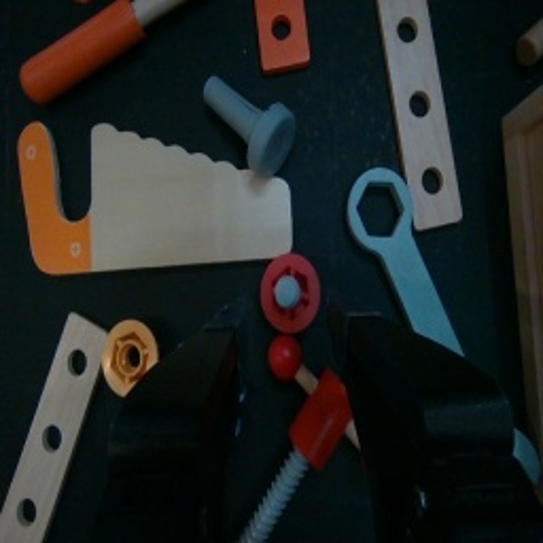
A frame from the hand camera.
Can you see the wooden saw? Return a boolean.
True

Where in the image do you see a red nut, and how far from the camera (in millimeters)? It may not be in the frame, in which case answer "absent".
(289, 287), 163 mm

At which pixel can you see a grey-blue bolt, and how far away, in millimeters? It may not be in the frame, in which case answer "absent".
(251, 124), 180 mm

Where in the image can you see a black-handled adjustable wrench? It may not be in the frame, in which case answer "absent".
absent

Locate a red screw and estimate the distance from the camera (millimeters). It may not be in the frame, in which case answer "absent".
(321, 418), 175 mm

